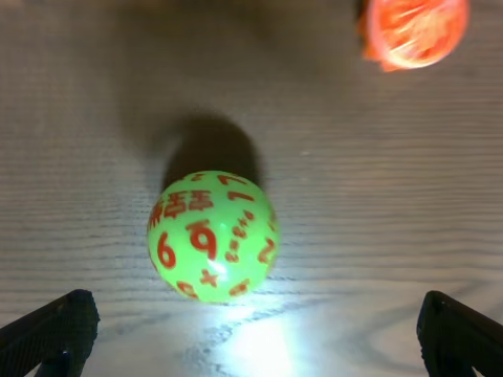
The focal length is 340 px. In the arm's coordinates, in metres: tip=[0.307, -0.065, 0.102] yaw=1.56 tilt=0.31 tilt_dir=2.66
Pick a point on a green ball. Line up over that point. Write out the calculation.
Green ball: pixel (213, 226)
Spot straight below the gripper: (232, 246)
Offset right in the image ≈ -0.008 m
Offset up in the image ≈ 0.009 m
Image right, in the arm's axes = (cos(yaw), sin(yaw)) = (cos(1.56), sin(1.56)) = (0.011, 1.000)
Image up, in the arm's axes = (-sin(yaw), cos(yaw)) = (-1.000, 0.011)
Move = offset right · image right + offset up · image up = -0.008 · (0.011, 1.000) + 0.009 · (-1.000, 0.011) = (-0.009, -0.008) m
New position = tip + move = (0.307, -0.065) + (-0.009, -0.008) = (0.298, -0.073) m
Distance to move = √((-0.009)² + (-0.008)²) = 0.012 m
Lined up to begin with (within 0.02 m)? 0.012 < 0.02, so yes
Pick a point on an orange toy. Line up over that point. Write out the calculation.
Orange toy: pixel (413, 29)
Spot straight below the gripper: (232, 246)
Offset right in the image ≈ 0.098 m
Offset up in the image ≈ 0.102 m
Image right, in the arm's axes = (cos(yaw), sin(yaw)) = (cos(1.56), sin(1.56)) = (0.011, 1.000)
Image up, in the arm's axes = (-sin(yaw), cos(yaw)) = (-1.000, 0.011)
Move = offset right · image right + offset up · image up = 0.098 · (0.011, 1.000) + 0.102 · (-1.000, 0.011) = (-0.101, 0.099) m
New position = tip + move = (0.307, -0.065) + (-0.101, 0.099) = (0.206, 0.034) m
Distance to move = √((-0.101)² + 0.099²) = 0.141 m
Lined up to begin with (within 0.02 m)? 0.141 ≥ 0.02, so no
